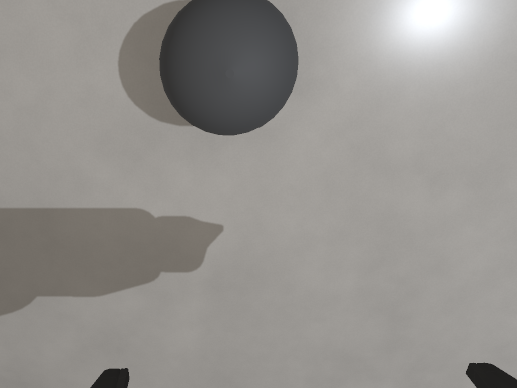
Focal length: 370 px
I need to move sideways to line up with the ball, and the move is 1.7cm to the left.
To face the ball head-on, the arm should shift in its camera frame up.
The separation between the fingertips and the point at column 446, row 354 measures 21.6cm.
The distance from the fingertips to the point at column 90, row 328 is 18.9cm.
